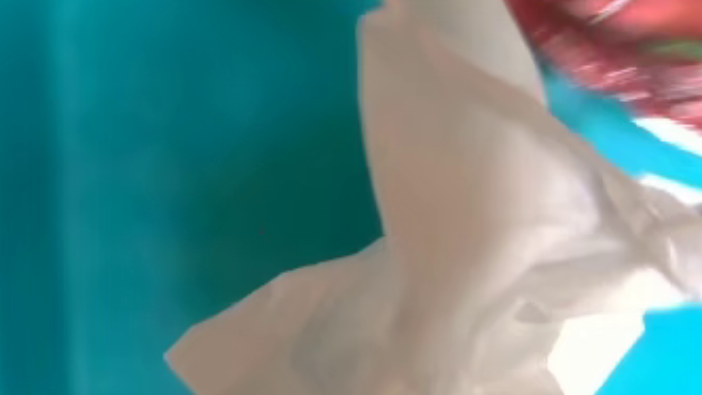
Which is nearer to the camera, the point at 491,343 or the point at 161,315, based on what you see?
the point at 491,343

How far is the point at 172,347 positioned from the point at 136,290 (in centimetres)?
2.0

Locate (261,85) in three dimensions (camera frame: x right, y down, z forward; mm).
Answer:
(-18, -23, 144)

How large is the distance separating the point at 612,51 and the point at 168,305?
11.0 cm

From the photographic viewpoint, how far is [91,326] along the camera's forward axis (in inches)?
6.41

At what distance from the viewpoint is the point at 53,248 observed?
0.512 feet

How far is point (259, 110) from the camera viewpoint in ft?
0.476

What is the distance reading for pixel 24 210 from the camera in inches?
5.88

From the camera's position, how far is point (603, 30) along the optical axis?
0.129 metres

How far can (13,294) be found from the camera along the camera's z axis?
0.499 feet

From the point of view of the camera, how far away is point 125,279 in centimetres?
15.9

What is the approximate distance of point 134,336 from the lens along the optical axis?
0.534 ft

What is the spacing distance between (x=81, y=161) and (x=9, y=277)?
29 millimetres

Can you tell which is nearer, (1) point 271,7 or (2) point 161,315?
(1) point 271,7

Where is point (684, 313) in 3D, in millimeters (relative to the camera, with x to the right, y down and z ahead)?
(76, 27, 151)

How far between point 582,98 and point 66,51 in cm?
10.6

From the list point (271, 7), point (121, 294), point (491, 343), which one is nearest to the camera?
point (491, 343)

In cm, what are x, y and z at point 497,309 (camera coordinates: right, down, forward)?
(2.1, 1.6, 9.7)

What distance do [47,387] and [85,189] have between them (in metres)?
0.049

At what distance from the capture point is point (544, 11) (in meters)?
0.131

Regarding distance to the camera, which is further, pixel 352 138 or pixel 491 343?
pixel 352 138

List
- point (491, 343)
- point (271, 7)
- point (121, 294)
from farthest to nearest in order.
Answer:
point (121, 294) → point (271, 7) → point (491, 343)

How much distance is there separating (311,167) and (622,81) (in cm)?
6.6
